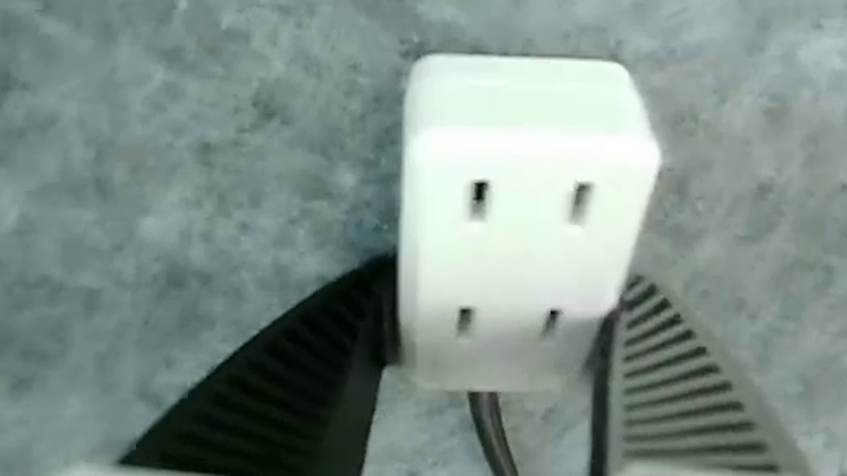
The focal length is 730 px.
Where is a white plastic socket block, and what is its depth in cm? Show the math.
Location: (532, 153)
Endpoints: (400, 220), (640, 229)
Size in pixels = √((640 - 400)² + (229 - 220)²) = 240 px
Real size ≈ 3.2 cm
Depth = focal length × real size / size in pixels = 730 × 3.2 / 240 = 9.7 cm
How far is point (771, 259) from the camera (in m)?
0.127
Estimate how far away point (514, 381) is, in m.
0.122
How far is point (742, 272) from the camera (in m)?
0.129
